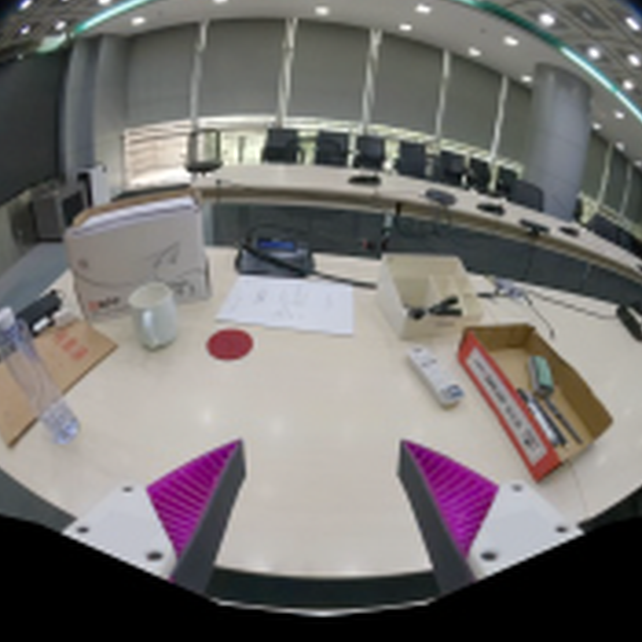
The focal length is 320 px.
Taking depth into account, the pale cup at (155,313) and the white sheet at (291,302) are 12.4 in apart.
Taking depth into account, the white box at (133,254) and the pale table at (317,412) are 18.8 in apart.
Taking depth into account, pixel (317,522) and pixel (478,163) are 248.8 in apart.
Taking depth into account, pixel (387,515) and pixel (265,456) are 7.3 in apart.
